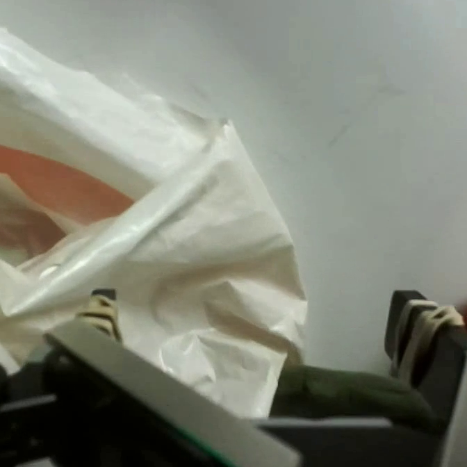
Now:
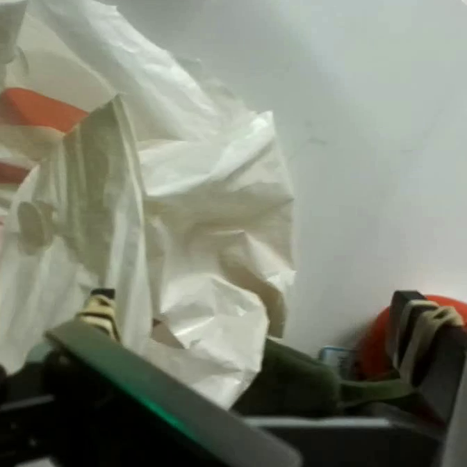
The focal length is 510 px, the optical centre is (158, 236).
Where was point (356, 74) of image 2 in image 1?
[442, 2]
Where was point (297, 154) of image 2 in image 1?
[362, 116]
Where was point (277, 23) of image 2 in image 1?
out of view
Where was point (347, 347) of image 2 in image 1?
hidden
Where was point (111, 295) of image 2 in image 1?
on the gripper
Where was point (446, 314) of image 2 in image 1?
on the gripper
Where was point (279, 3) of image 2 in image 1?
out of view
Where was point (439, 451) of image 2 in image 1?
on the gripper
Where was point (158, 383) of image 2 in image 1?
on the gripper
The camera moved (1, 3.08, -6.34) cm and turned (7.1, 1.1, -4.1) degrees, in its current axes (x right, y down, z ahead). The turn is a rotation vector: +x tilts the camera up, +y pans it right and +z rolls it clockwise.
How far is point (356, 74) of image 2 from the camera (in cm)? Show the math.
Match in image 1: (442, 2)
Lens distortion: small
Corrected for the turn = (442, 2) rotated by (-7.1, -1.1, 4.1) degrees = (430, 96)
Shift in x = 430 - 356 = 74 px
Pixels from centre = 430 - 158 = 272 px
Depth = (focal length · move right - pixels from centre · move ahead) / shift = (510 · 1 - 272 · (-6.34)) / 74 = (510 - (-1724.48)) / 74 = 2234.48 / 74 = 30.2 cm
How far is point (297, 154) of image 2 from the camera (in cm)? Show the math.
Match in image 1: (362, 116)
Lens distortion: small
Corrected for the turn = (362, 116) rotated by (-7.1, -1.1, 4.1) degrees = (353, 196)
Shift in x = 353 - 297 = 56 px
Pixels from centre = 353 - 158 = 195 px
Depth = (focal length · move right - pixels from centre · move ahead) / shift = (510 · 1 - 195 · (-6.34)) / 56 = (510 - (-1236.3)) / 56 = 1746.3 / 56 = 31.2 cm
